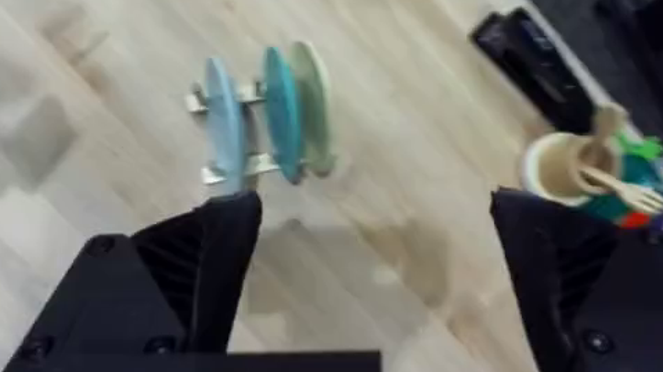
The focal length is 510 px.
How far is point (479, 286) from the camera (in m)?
0.52
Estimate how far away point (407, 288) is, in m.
0.51
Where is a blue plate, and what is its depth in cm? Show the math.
Location: (281, 96)
Edge pixels: (276, 48), (290, 180)
Apparent span = √((290 − 276)² + (180 − 48)²) = 133 px
True span ≈ 11.1 cm
Distance from the camera = focal length × true span / apparent span = 510 × 11.1 / 133 = 42.6 cm
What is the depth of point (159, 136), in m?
0.47
